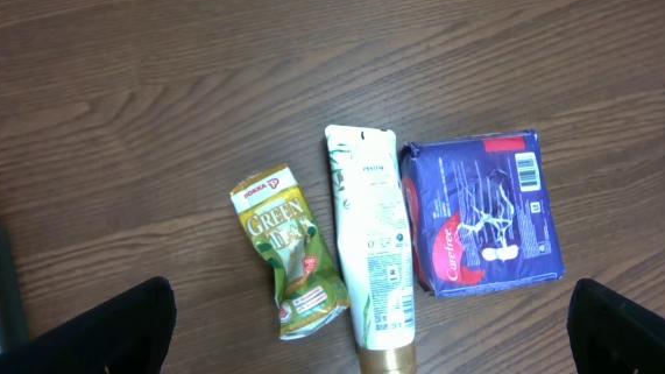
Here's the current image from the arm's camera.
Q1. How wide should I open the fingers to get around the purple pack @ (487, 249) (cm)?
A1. 11.7 centimetres

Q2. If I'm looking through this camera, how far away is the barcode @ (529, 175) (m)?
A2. 0.319 metres

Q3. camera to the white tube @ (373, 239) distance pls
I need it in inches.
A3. 12.5 inches

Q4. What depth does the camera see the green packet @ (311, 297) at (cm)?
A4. 28.0 centimetres

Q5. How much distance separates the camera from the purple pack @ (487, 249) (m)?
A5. 0.303 metres

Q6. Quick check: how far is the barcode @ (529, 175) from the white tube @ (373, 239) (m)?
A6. 0.143 metres

